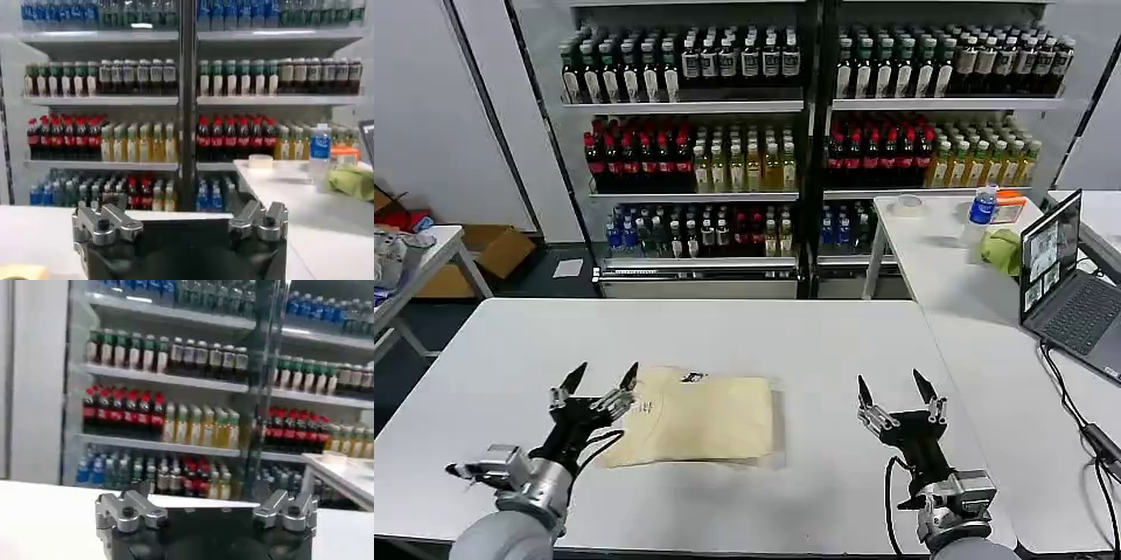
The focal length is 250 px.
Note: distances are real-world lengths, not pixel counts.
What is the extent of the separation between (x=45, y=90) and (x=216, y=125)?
38.53 inches

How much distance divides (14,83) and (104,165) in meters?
0.669

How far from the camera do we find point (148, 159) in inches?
54.51

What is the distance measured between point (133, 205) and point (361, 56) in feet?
5.316

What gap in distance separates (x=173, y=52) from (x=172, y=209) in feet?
3.130

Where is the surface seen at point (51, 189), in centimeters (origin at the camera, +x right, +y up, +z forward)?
(-78.4, -28.8, 140.2)

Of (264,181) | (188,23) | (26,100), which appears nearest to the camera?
(264,181)

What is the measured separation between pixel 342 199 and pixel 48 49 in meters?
1.730

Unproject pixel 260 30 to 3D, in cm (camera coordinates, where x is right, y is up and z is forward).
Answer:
(39.4, 59.1, 139.9)

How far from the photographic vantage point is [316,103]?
1367 mm

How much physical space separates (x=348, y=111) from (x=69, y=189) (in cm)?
168.1

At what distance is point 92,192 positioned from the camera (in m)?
1.400

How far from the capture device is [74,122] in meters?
1.391

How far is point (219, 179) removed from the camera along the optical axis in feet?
5.013

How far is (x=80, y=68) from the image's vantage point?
1.368 m

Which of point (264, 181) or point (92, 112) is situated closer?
point (264, 181)

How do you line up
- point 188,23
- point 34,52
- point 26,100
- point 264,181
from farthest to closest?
point 34,52 > point 26,100 > point 188,23 > point 264,181

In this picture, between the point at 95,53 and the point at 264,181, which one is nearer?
the point at 264,181

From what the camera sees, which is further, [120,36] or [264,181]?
[120,36]

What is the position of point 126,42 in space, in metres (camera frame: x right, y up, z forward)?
(-0.344, 0.548, 1.405)

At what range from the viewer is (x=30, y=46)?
4.757 feet

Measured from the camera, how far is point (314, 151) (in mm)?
868

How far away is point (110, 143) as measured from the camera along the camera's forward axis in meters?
1.376
